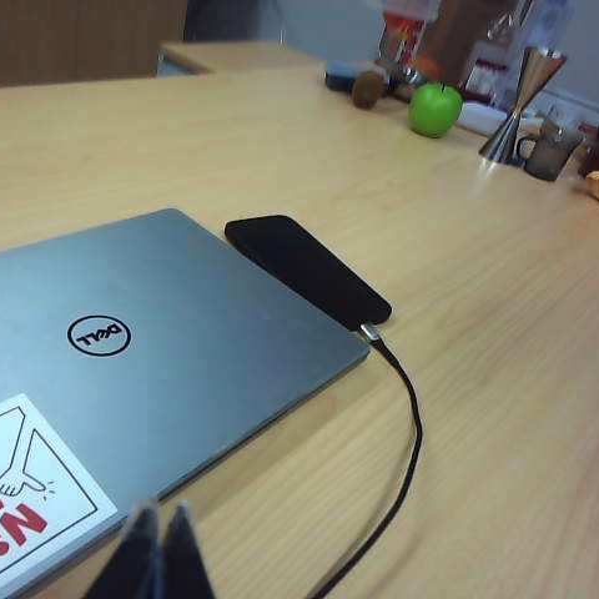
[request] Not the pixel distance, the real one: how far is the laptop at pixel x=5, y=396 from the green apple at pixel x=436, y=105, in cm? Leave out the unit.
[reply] 81.9
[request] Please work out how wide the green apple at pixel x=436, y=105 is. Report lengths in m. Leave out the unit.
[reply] 0.076
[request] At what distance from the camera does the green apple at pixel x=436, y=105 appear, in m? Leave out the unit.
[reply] 0.890
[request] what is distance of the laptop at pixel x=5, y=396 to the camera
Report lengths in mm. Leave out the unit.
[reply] 313
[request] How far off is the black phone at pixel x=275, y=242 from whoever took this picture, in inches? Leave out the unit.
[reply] 20.8
